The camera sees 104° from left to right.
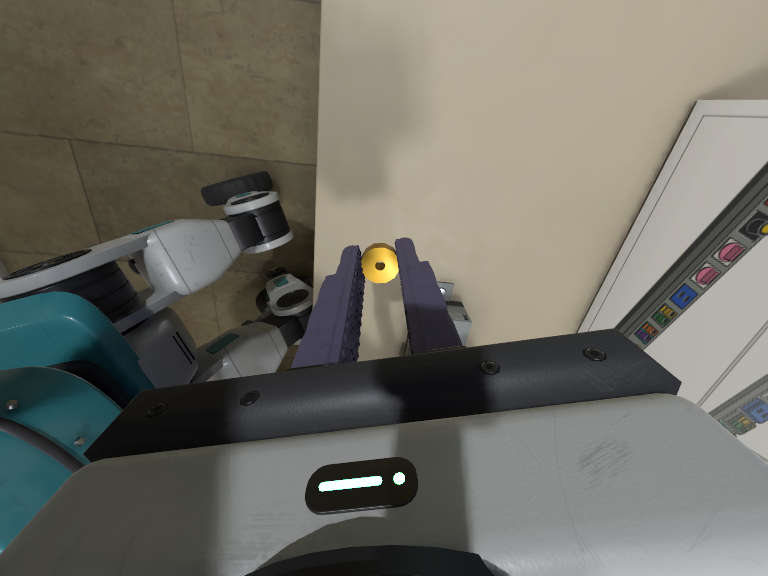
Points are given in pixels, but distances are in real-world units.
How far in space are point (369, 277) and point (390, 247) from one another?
0.080 ft

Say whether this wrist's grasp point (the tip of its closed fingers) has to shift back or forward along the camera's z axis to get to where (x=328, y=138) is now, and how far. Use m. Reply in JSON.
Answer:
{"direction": "forward", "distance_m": 0.057}

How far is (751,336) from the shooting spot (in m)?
0.241

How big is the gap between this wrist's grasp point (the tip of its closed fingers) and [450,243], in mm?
127

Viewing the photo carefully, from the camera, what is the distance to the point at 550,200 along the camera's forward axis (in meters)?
0.291

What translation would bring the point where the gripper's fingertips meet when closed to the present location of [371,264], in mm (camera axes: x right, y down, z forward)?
(-5, 5, -9)

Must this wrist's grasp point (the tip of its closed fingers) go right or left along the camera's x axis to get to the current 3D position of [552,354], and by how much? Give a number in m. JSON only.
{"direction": "right", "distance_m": 0.043}

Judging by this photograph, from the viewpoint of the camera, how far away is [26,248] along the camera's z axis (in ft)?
3.736

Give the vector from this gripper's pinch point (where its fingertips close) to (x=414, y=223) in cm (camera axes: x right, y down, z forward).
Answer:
(3.3, -4.4, 9.2)

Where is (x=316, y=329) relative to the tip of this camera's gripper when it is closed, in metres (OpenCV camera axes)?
(-0.023, 0.037, -0.090)

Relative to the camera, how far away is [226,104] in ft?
3.066

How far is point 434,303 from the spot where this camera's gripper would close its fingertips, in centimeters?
9.4

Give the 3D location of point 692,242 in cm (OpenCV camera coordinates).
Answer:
(26.9, -4.0, 26.3)

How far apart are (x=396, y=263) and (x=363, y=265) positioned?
0.071 feet

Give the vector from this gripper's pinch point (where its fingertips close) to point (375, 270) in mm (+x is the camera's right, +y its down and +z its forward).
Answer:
(-3, 9, -7)

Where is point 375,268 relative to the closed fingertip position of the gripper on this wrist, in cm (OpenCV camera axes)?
(-0.3, 0.8, -0.8)

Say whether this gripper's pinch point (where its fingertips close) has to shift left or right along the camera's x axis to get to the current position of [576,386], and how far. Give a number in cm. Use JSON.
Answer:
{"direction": "right", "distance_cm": 4.3}

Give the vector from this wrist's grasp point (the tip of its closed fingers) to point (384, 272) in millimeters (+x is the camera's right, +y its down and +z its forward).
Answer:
(3, 10, -7)

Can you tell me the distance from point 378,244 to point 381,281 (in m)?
0.025

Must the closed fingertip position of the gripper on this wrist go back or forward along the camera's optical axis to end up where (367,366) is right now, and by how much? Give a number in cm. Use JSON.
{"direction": "back", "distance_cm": 12.9}
